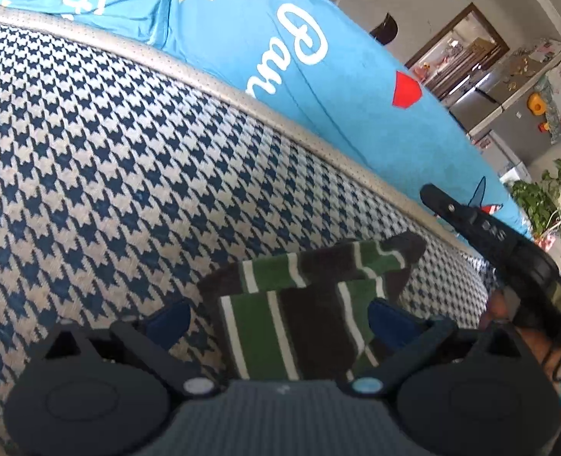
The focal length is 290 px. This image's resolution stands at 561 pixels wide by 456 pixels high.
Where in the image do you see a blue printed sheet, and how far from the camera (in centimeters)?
(246,20), 27.9 centimeters

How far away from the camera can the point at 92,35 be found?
0.764 feet

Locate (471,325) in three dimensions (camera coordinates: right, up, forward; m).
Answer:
(0.337, -0.171, 0.400)

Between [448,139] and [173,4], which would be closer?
[173,4]

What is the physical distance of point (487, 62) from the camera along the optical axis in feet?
8.71

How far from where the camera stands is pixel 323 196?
325mm

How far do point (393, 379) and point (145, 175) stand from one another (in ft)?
0.71

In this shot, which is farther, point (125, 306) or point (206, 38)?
point (206, 38)

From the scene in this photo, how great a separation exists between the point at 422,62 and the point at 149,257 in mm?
4368

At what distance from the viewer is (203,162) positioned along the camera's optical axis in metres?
0.25

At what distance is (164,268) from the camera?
185 millimetres

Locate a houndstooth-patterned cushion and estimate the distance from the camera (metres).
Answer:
(97, 170), 0.184 metres

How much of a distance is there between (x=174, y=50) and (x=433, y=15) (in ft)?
13.28

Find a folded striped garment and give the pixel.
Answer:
(307, 304)

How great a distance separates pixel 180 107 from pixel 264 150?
10.4 cm

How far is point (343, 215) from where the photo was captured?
33.0 cm

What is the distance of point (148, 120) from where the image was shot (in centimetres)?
23.5

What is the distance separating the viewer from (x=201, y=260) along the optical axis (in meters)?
0.21

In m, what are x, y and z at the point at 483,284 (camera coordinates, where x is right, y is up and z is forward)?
(0.483, -0.132, 0.547)

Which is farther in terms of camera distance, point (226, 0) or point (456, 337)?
point (226, 0)
